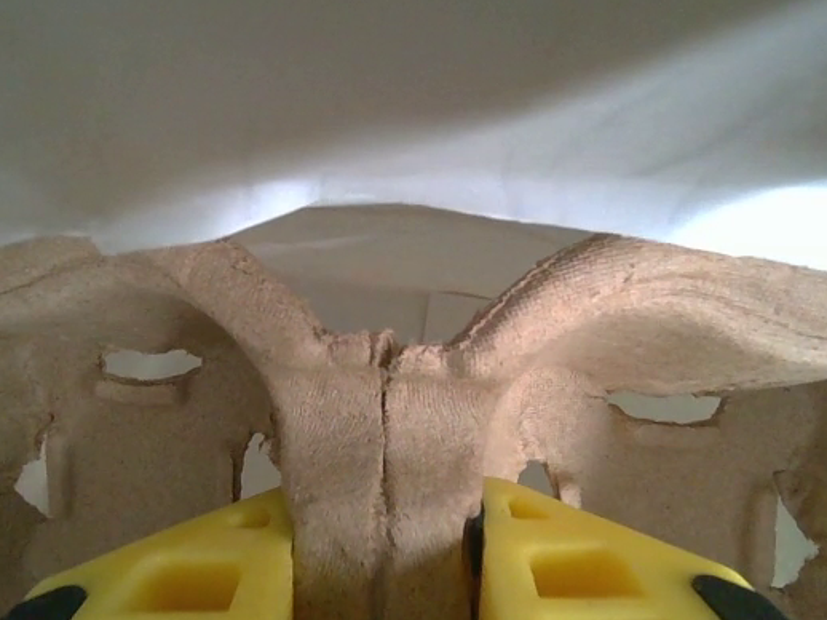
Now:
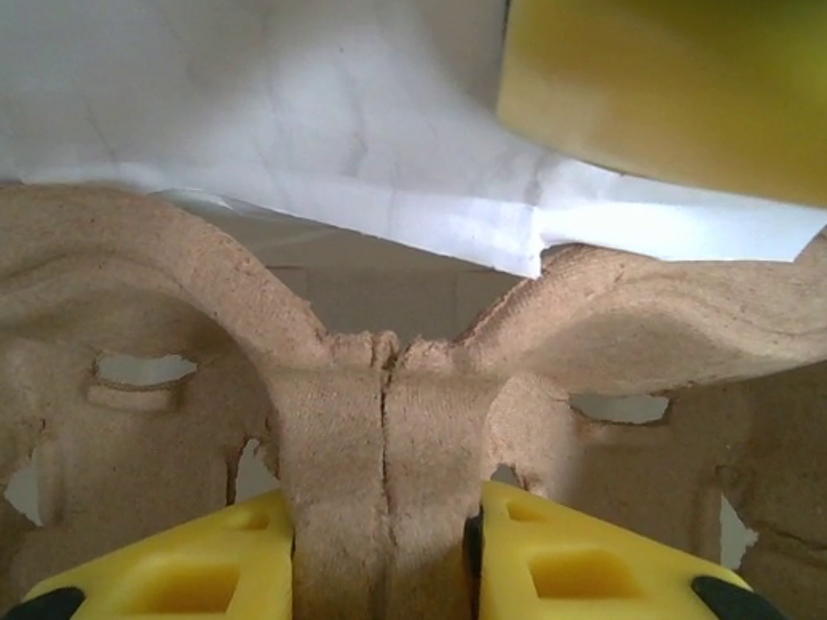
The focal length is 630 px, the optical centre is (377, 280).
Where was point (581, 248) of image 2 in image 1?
moved
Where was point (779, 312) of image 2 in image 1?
moved
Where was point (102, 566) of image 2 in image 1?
on the gripper
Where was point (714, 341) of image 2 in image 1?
moved
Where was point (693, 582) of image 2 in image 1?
on the gripper
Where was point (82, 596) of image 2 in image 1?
on the gripper
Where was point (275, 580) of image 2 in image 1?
on the gripper
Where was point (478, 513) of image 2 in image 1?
on the gripper
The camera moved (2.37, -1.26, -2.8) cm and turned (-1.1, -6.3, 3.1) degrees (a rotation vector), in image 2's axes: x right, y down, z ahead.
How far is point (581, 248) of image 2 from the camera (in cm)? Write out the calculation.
In image 1: it moved, so can't triangulate
Depth by eye ~ 7.5 cm
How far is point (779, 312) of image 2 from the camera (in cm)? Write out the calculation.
In image 1: it moved, so can't triangulate
Depth by eye ~ 8.0 cm
